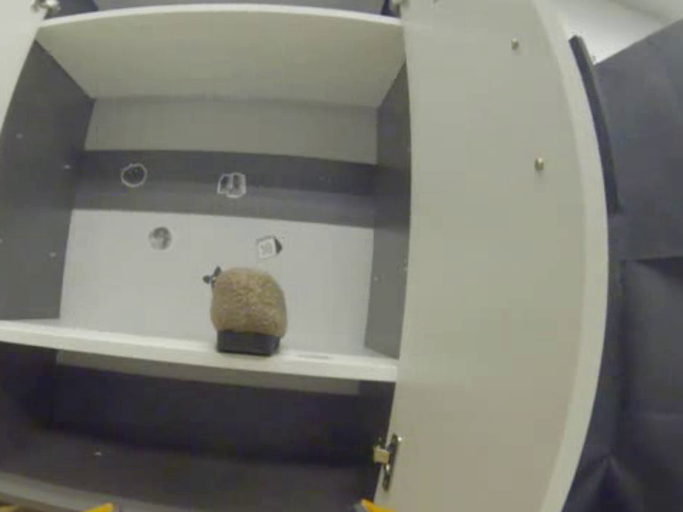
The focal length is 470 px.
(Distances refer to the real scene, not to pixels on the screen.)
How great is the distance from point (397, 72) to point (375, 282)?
0.355 metres

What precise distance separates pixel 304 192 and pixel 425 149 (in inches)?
13.39

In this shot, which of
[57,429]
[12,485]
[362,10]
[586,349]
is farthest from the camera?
[362,10]

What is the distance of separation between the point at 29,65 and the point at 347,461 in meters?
0.766

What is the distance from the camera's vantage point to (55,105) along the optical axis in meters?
0.562

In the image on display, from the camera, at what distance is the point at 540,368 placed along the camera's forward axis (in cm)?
19.8

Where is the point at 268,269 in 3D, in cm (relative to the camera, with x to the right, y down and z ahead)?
(-11.2, 2.3, 69.9)

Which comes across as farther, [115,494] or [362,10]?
[362,10]

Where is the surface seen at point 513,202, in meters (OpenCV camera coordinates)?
(0.100, -0.038, 0.251)

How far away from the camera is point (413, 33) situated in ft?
1.528

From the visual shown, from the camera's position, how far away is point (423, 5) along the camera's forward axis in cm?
42.2

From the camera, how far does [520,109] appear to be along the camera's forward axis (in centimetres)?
24.4

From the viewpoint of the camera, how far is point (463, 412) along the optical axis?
265 mm

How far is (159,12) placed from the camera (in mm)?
470

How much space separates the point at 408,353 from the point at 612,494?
102.5cm

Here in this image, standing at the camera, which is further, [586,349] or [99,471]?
[99,471]

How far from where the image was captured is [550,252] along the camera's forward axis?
0.680 ft

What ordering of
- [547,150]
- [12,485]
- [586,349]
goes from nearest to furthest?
1. [586,349]
2. [547,150]
3. [12,485]

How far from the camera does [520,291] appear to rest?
23.2 cm

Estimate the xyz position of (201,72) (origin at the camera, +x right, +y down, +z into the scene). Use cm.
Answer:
(-19.6, -33.4, 63.9)

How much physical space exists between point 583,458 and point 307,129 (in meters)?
1.085

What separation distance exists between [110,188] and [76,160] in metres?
0.085

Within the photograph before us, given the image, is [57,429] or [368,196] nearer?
[57,429]
